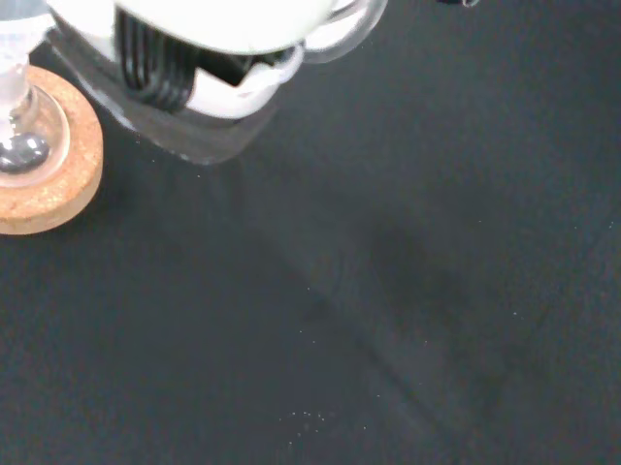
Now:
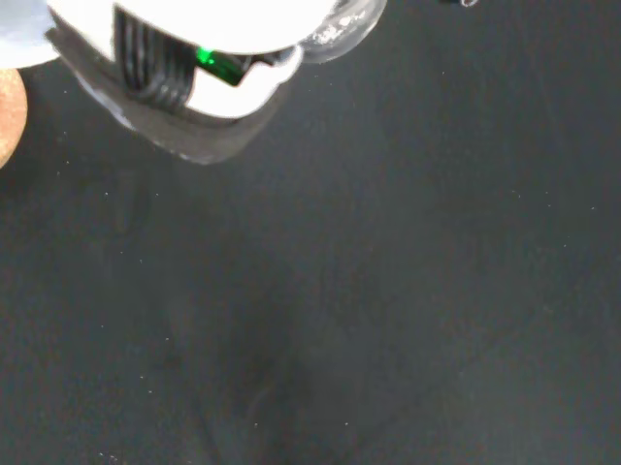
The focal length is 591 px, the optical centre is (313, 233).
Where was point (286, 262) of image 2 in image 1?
[389, 179]
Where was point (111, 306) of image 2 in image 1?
[245, 276]
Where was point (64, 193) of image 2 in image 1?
[161, 188]
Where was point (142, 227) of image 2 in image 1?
[242, 194]
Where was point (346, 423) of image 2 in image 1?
[515, 313]
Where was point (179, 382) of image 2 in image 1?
[336, 324]
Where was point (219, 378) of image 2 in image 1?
[372, 309]
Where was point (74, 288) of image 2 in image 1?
[206, 270]
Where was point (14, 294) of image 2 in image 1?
[156, 293]
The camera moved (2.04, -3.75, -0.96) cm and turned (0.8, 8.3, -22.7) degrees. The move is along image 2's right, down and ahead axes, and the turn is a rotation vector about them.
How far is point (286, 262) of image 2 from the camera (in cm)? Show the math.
Same point in image 1: (389, 179)
Lens distortion: small
With the camera's turn undone = (389, 179) rotated by (-0.8, -8.3, 22.7) degrees = (318, 204)
Parallax in y = 204 - 262 = -58 px
Pixels from centre = 204 - 233 = -29 px
Depth = (focal length * move down - pixels from centre * move ahead) / parallax = (591 * (-3.75) - (-29) * (-0.96)) / (-58) = (-2216.25 - 27.84) / (-58) = -2244.09 / (-58) = 38.7 cm
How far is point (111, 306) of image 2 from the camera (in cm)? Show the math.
Same point in image 1: (245, 276)
Lens distortion: small
With the camera's turn undone = (245, 276) rotated by (-0.8, -8.3, 22.7) degrees = (145, 238)
Parallax in y = 238 - 306 = -68 px
Pixels from centre = 238 - 233 = 5 px
Depth = (focal length * move down - pixels from centre * move ahead) / parallax = (591 * (-3.75) - 5 * (-0.96)) / (-68) = (-2216.25 - (-4.8)) / (-68) = -2211.45 / (-68) = 32.5 cm
